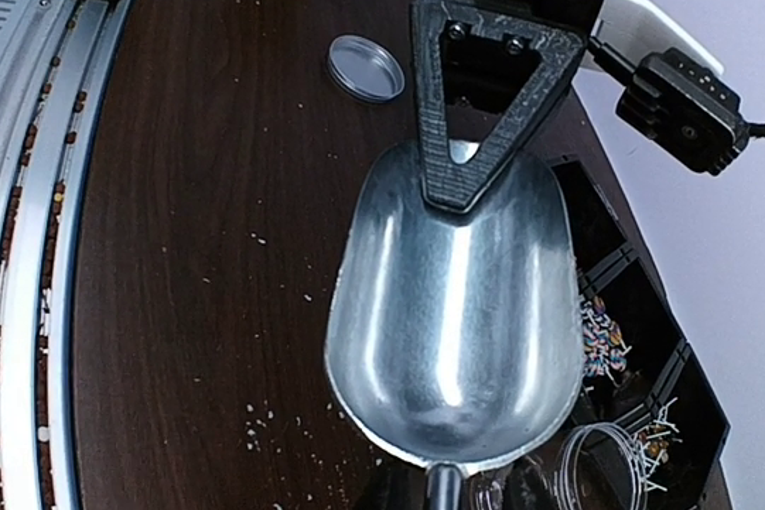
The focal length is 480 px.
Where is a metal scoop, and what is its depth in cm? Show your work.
Location: (456, 341)
Opposite edges: (325, 345), (580, 368)
Span in the image = sqrt((580 - 325)^2 + (368 - 345)^2) = 256 px
True span: about 5.9 cm
Depth = focal length * true span / span in the image = 480 * 5.9 / 256 = 11.1 cm
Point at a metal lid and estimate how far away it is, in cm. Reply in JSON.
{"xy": [364, 68], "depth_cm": 47.6}
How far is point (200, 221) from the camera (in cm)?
29.2
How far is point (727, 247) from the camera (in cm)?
61.3
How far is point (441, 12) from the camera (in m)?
0.16
